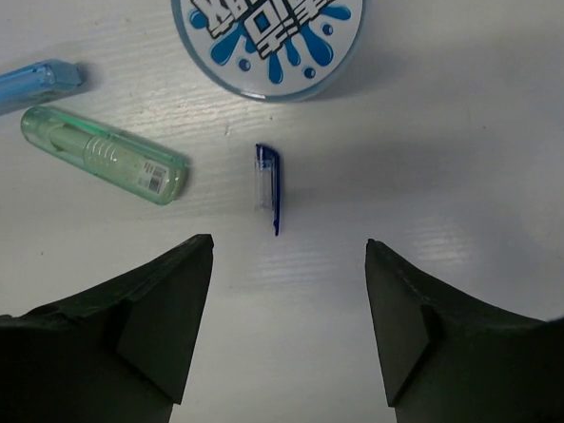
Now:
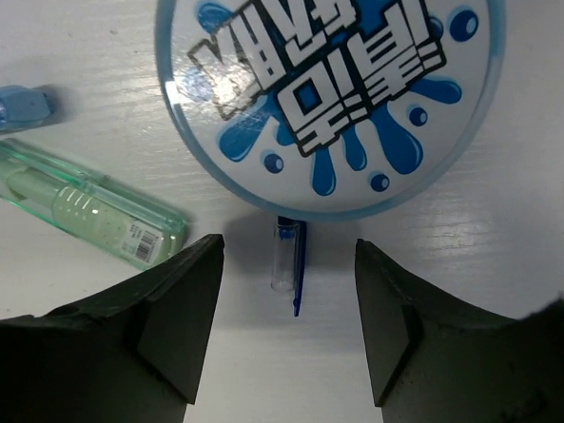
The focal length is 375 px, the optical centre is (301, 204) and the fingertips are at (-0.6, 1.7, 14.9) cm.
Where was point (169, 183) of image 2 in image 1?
[171, 133]
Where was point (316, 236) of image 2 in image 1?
[286, 166]
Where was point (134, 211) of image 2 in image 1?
[146, 152]
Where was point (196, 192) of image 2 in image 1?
[191, 138]
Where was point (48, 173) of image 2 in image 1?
[80, 127]
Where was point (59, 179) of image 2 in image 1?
[88, 131]
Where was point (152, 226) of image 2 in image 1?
[161, 163]
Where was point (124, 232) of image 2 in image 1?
[139, 169]
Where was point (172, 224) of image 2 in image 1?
[176, 162]
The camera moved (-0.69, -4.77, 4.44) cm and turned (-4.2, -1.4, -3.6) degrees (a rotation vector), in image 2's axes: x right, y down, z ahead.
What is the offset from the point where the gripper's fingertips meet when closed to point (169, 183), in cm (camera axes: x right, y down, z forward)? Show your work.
In image 1: (171, 133)
Lens distortion: small
Without the rotation = (171, 133) rotated by (4.2, 1.4, 3.6) degrees = (185, 97)
Disparity in y = 97 - 183 = -86 px
Pixels from centre = 97 - 204 = -107 px
Depth = (focal length × move down - pixels from centre × move ahead) / disparity = (375 × (-4.77) - (-107) × 4.44) / (-86) = (-1788.75 - (-475.08)) / (-86) = -1313.67 / (-86) = 15.3 cm
Right of the camera = (x - centre x) × depth / focal length = (169 - 301) × 15.3 / 375 = -5.4 cm
Down from the camera = (y - centre y) × depth / focal length = (183 - 204) × 15.3 / 375 = -0.9 cm
Offset = (right, down, depth) - fingertips = (-5.4, -0.9, 15.3) - (-0.6, 1.7, 14.9) = (-4.8, -2.6, 0.4) cm
Would the fingertips close on that exact spot? no
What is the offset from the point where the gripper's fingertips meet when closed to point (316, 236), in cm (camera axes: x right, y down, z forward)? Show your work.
In image 1: (286, 166)
Lens distortion: small
Without the rotation = (286, 166) rotated by (4.2, 1.4, 3.6) degrees = (298, 137)
Disparity in y = 137 - 236 = -99 px
Pixels from centre = 137 - 204 = -67 px
Depth = (focal length × move down - pixels from centre × move ahead) / disparity = (375 × (-4.77) - (-67) × 4.44) / (-99) = (-1788.75 - (-297.48)) / (-99) = -1491.27 / (-99) = 15.1 cm
Right of the camera = (x - centre x) × depth / focal length = (316 - 301) × 15.1 / 375 = 0.6 cm
Down from the camera = (y - centre y) × depth / focal length = (236 - 204) × 15.1 / 375 = 1.3 cm
Offset = (right, down, depth) - fingertips = (0.6, 1.3, 15.1) - (-0.6, 1.7, 14.9) = (1.2, -0.4, 0.2) cm
Would the fingertips close on that exact spot? yes
